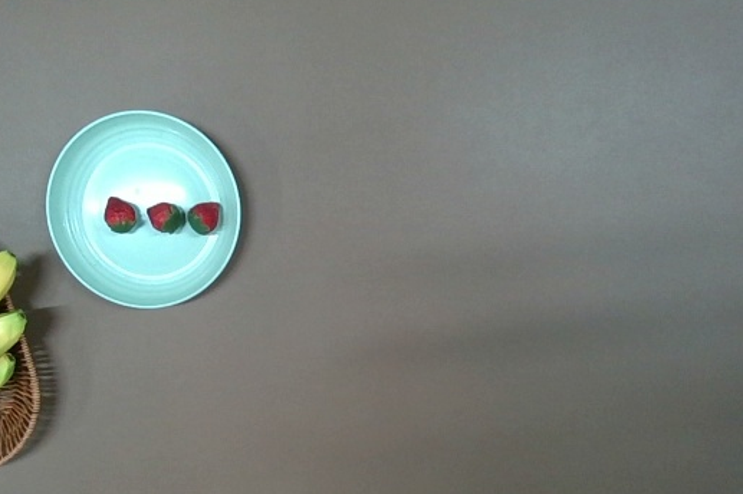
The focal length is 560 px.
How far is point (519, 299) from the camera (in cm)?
61.3
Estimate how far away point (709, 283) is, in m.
0.612
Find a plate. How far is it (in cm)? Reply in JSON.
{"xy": [142, 272], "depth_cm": 59.5}
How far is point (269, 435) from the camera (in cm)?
64.3
